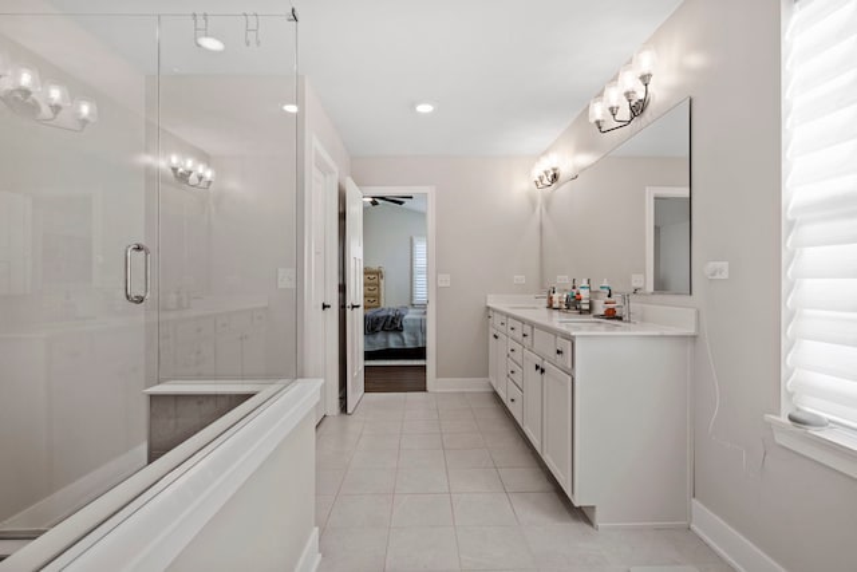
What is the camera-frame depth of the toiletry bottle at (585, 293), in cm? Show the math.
Opposite edges: (583, 279), (586, 312)
Actual span across the line of sight ≈ 25.0 cm
Apparent span = √((586 - 583)² + (312 - 279)²) = 33 px
Focal length ≈ 420 px
Depth = focal length × actual span / apparent span = 420 × 25.0 / 33 = 318.2 cm
